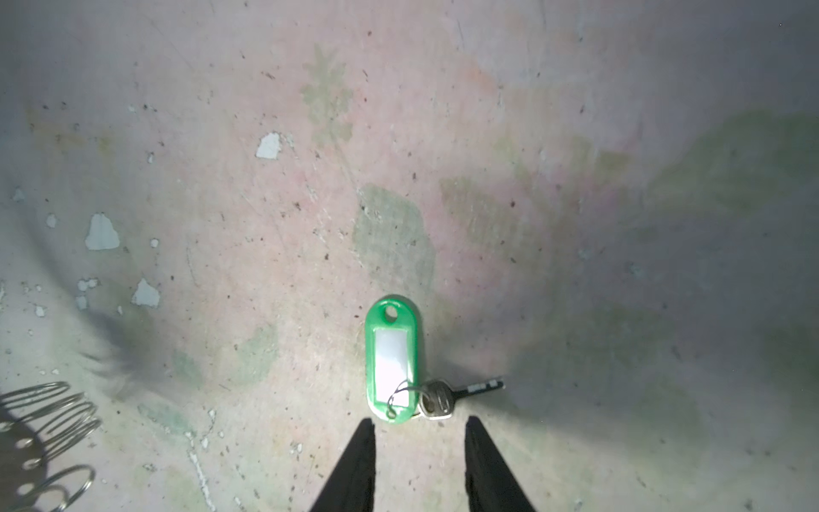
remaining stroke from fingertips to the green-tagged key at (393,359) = 3 cm
